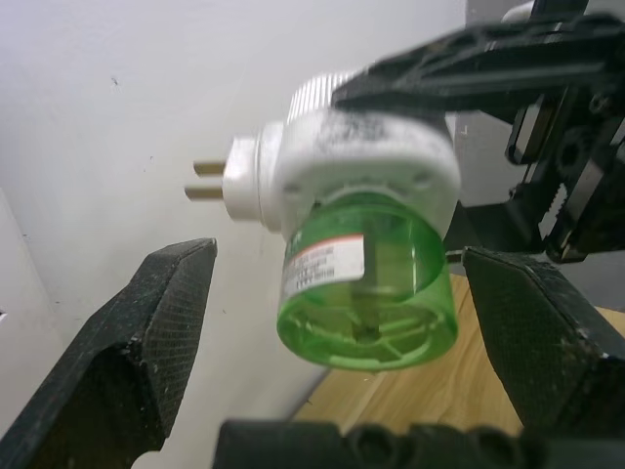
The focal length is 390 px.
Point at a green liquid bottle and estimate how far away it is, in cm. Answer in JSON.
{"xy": [404, 324], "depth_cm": 8.5}
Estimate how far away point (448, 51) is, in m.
0.092
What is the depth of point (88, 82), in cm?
17.3
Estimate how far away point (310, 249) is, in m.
0.086
